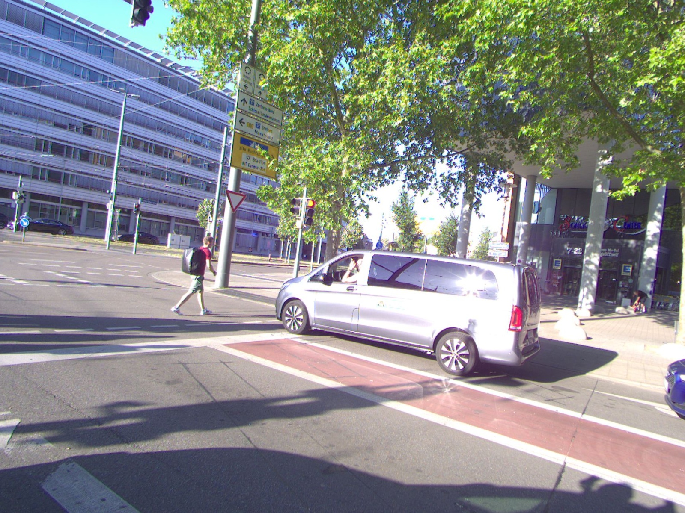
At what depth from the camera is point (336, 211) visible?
16.1 metres

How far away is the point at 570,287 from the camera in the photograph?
116ft

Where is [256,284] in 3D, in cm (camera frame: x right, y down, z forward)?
(-362, 116, 1821)

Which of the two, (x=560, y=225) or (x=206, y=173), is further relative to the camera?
(x=206, y=173)

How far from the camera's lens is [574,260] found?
1433 inches

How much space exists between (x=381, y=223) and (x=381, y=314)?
1856 inches

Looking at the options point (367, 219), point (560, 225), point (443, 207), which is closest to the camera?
point (367, 219)

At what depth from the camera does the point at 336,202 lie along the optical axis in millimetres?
17848

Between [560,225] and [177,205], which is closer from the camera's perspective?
[560,225]

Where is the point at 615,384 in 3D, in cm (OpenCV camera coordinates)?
(494, 222, 725)

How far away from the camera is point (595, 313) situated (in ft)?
75.1

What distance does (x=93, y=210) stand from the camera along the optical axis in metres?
58.9

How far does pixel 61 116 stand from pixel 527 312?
207 feet

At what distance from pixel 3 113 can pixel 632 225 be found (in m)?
64.7

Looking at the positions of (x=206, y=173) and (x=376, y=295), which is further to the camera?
(x=206, y=173)

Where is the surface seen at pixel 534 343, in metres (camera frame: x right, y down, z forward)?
(3.27, 1.42, 6.91)

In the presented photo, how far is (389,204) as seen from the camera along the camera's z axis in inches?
1508

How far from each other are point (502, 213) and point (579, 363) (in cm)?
3306

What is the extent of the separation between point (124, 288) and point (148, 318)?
16.1 feet

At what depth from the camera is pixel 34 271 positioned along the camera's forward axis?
45.4 ft

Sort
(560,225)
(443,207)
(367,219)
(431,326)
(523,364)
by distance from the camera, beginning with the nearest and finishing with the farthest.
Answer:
(523,364)
(431,326)
(367,219)
(443,207)
(560,225)

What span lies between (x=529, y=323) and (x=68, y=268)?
52.6 feet

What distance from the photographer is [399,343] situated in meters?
7.33
